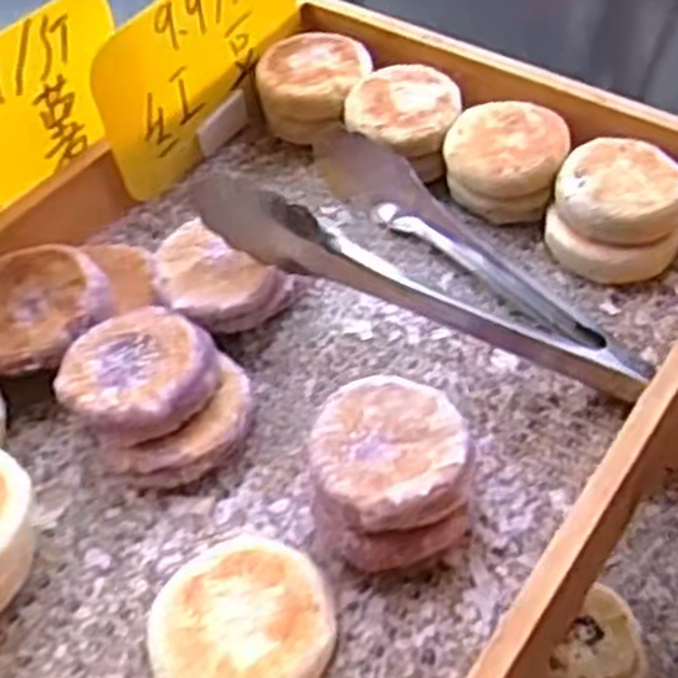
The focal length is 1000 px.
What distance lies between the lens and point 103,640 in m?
0.375

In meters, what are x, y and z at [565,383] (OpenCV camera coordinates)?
(0.095, 0.018, 0.423)

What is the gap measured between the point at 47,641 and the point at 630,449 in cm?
21.6

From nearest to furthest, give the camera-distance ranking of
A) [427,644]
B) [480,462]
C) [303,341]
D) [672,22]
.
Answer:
[427,644] → [480,462] → [303,341] → [672,22]

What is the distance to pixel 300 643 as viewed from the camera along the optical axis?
1.153 feet

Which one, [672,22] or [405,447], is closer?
[405,447]

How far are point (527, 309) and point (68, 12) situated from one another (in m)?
0.243

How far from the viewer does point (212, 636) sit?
1.154ft

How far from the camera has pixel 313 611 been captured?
358mm

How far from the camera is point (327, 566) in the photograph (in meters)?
0.382

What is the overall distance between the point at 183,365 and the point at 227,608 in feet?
0.323

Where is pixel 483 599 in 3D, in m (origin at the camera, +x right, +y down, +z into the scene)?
(0.051, 0.091, 0.367)

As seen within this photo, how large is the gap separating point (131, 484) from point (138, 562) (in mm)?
33

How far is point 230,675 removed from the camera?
34.6 cm

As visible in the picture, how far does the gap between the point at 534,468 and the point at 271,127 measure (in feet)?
0.791

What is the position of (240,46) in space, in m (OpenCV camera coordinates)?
(-0.053, -0.155, 0.523)

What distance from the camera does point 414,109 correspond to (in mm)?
491

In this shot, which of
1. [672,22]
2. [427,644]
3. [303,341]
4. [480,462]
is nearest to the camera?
[427,644]

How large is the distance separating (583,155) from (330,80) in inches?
5.54

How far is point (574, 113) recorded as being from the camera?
0.485 meters

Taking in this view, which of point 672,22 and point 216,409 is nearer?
point 216,409

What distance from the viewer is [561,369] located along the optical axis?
42.7cm

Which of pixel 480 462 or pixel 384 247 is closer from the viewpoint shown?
pixel 480 462
